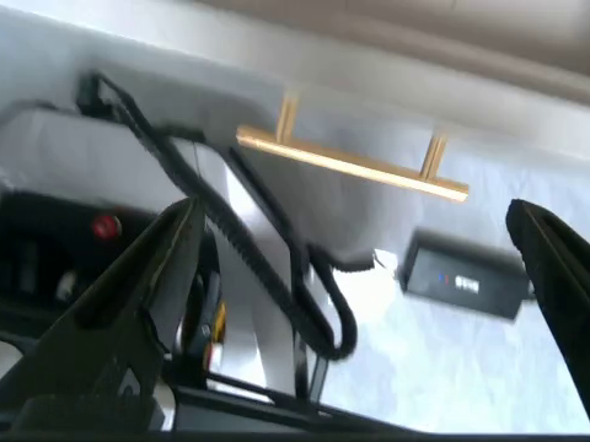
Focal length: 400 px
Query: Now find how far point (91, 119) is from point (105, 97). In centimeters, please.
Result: 3.9 centimetres
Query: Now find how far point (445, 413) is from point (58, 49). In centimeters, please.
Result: 105.1 centimetres
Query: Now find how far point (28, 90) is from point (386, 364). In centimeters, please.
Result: 87.0 centimetres
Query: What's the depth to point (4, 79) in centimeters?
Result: 78.4 centimetres
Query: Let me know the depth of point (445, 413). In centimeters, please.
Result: 85.0 centimetres
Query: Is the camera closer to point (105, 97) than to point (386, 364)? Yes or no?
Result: yes
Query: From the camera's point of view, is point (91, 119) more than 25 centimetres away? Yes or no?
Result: yes
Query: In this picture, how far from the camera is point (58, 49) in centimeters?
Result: 76.0 centimetres
